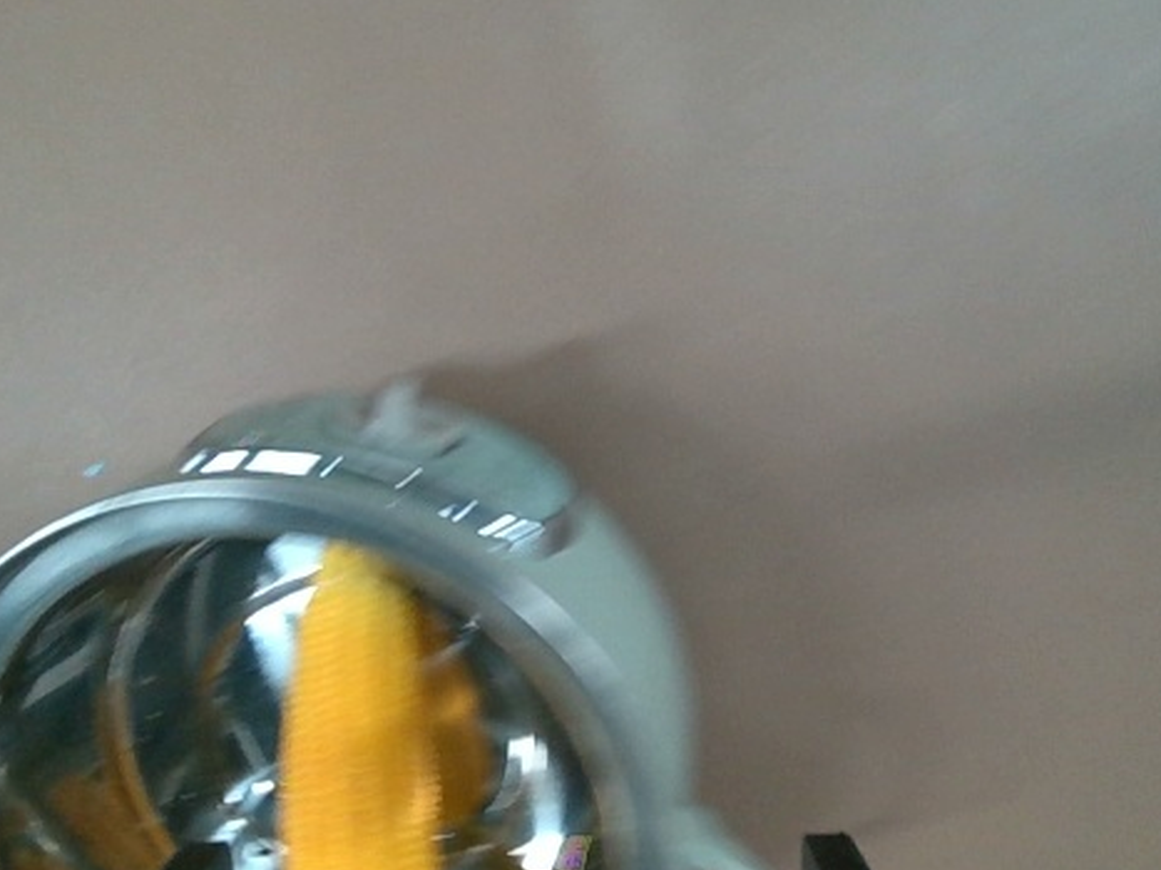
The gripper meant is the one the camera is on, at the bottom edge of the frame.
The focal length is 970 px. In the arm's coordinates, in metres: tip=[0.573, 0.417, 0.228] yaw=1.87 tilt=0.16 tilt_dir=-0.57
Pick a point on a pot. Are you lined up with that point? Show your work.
Pot: pixel (585, 647)
Spot straight below the gripper: (585, 650)
Offset right in the picture ≈ -0.001 m
Offset up in the picture ≈ 0.001 m
Picture right, in the arm's axes = (cos(yaw), sin(yaw)) = (cos(1.87), sin(1.87)) = (-0.295, 0.956)
Picture up, in the arm's axes = (-sin(yaw), cos(yaw)) = (-0.956, -0.295)
Move = offset right × picture right + offset up × picture up = -0.001 × (-0.295, 0.956) + 0.001 × (-0.956, -0.295) = (-0.001, -0.001) m
Target = tip + move = (0.573, 0.417) + (-0.001, -0.001) = (0.572, 0.416) m
Length of the move = √((-0.001)² + (-0.001)²) = 0.001 m
Lined up (within 0.02 m)? 0.001 < 0.02, so yes
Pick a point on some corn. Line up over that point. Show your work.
Corn: pixel (359, 819)
Spot straight below the gripper: (585, 650)
Offset right in the picture ≈ -0.075 m
Offset up in the picture ≈ -0.067 m
Picture right, in the arm's axes = (cos(yaw), sin(yaw)) = (cos(1.87), sin(1.87)) = (-0.295, 0.956)
Picture up, in the arm's axes = (-sin(yaw), cos(yaw)) = (-0.956, -0.295)
Move = offset right × picture right + offset up × picture up = -0.075 × (-0.295, 0.956) + (-0.067) × (-0.956, -0.295) = (0.086, -0.052) m
Target = tip + move = (0.573, 0.417) + (0.086, -0.052) = (0.659, 0.365) m
Length of the move = √(0.086² + (-0.052)²) = 0.100 m
Already lined up (within 0.02 m)? 0.100 ≥ 0.02, so no
